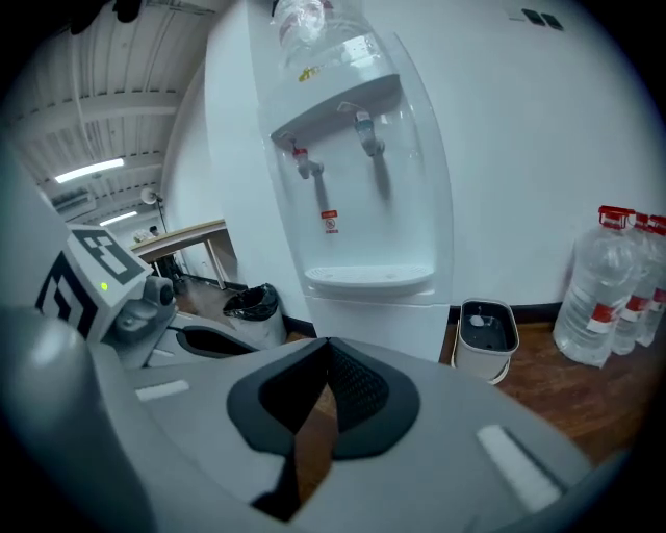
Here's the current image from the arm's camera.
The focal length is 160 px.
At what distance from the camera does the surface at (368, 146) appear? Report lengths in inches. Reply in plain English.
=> The surface at (368, 146) is at a depth of 7 inches.
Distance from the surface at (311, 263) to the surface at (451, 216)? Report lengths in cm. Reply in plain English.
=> The 3D distance between the surface at (451, 216) and the surface at (311, 263) comes to 25 centimeters.
